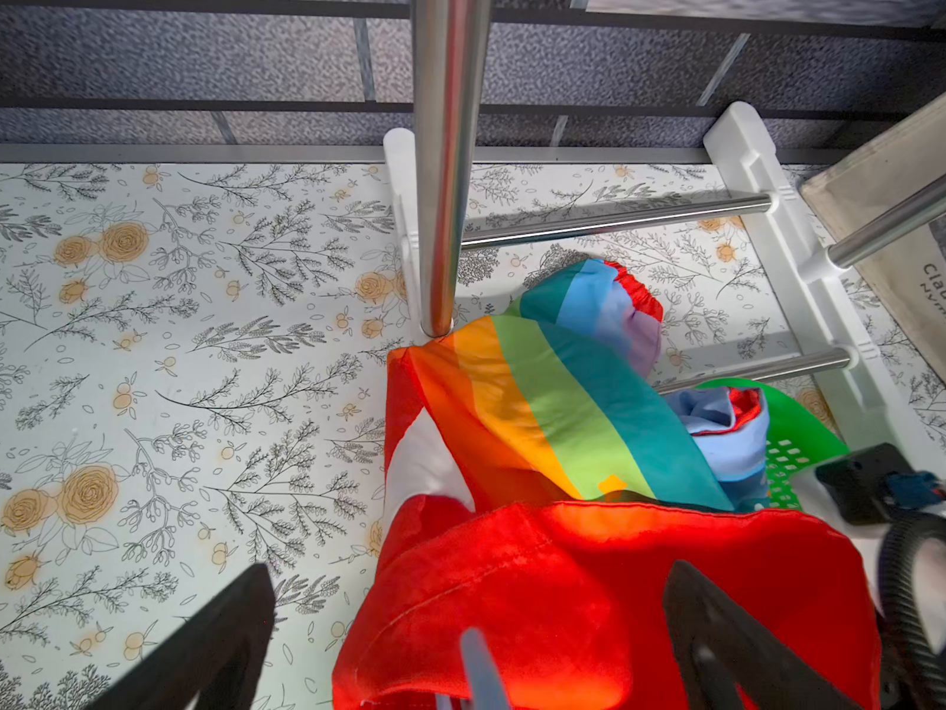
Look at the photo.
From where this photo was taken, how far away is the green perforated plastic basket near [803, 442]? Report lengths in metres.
0.267 meters
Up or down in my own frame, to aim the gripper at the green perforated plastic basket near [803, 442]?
down
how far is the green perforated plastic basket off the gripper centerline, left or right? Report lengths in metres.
0.227 meters right
